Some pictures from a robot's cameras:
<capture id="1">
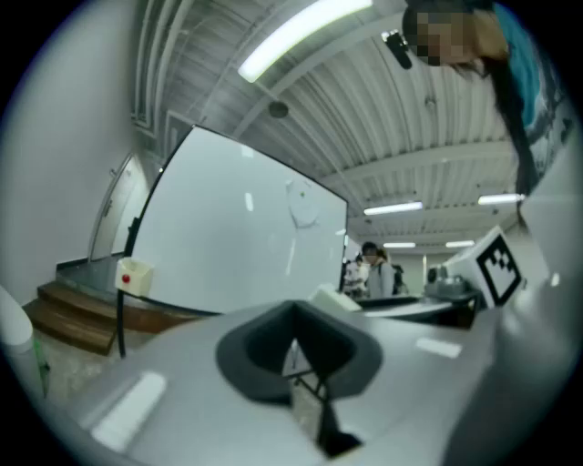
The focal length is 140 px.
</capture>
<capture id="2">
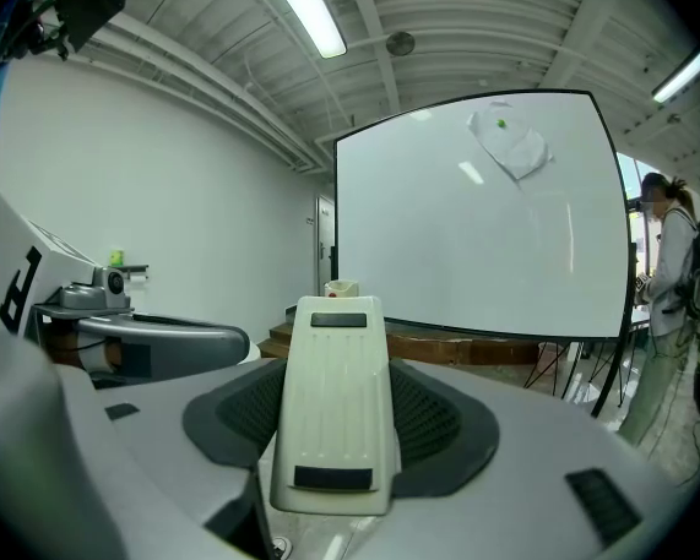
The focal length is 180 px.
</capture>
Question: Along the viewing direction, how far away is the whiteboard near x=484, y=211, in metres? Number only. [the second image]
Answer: 0.53

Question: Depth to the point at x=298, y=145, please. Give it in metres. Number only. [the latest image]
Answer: 1.99

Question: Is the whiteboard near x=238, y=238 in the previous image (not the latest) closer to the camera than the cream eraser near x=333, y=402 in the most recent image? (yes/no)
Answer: no

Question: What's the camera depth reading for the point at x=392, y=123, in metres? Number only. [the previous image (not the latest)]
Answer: 1.26

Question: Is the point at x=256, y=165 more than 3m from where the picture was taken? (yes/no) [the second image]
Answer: no

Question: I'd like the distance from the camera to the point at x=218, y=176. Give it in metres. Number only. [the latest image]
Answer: 1.46

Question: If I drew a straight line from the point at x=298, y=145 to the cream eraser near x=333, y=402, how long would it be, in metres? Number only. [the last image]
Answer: 2.69

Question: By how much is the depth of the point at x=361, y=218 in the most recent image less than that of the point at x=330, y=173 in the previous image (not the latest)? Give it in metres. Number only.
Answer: 1.72

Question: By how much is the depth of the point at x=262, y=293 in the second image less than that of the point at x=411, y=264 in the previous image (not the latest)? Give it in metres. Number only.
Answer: 2.13

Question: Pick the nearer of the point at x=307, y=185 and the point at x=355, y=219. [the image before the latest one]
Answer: point at x=307, y=185

